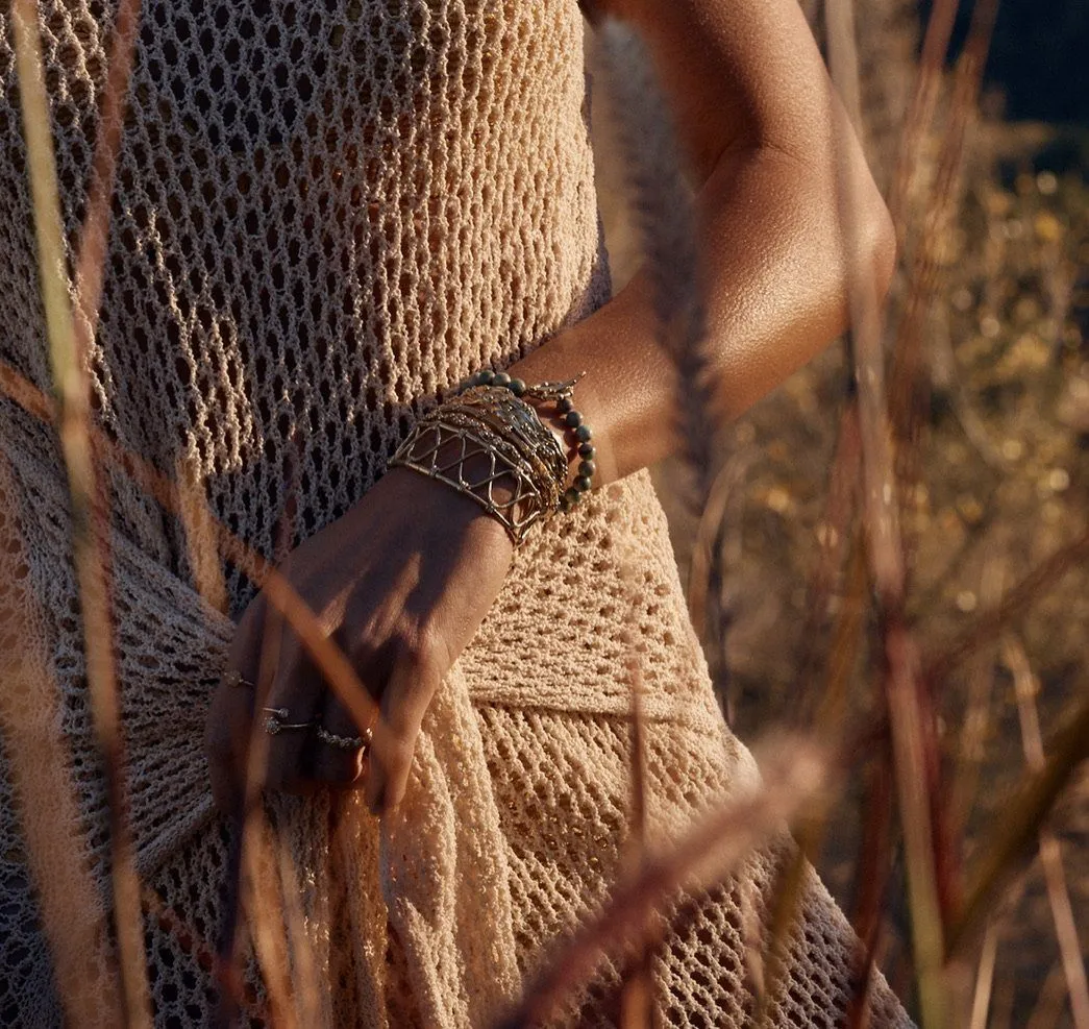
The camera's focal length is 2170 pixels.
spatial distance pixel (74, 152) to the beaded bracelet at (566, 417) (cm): 22
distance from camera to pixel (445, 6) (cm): 87
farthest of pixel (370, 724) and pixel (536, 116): pixel (536, 116)
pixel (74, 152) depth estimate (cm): 86
